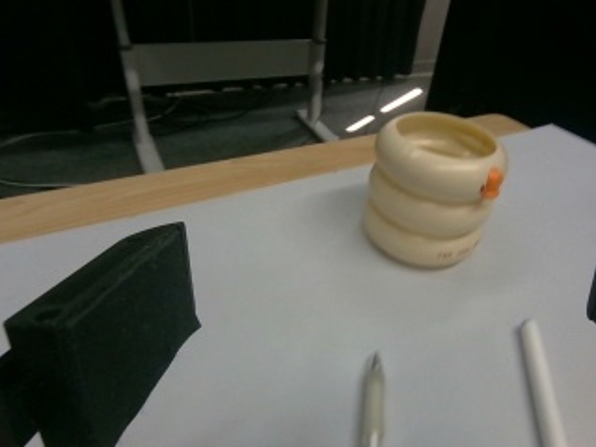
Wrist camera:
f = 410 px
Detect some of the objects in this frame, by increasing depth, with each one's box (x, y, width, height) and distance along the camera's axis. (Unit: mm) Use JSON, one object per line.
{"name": "white pen", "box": [520, 318, 46, 129], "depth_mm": 240}
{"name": "white pen", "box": [361, 354, 25, 93], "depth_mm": 241}
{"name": "cream ribbed cup", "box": [363, 112, 144, 156], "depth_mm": 281}

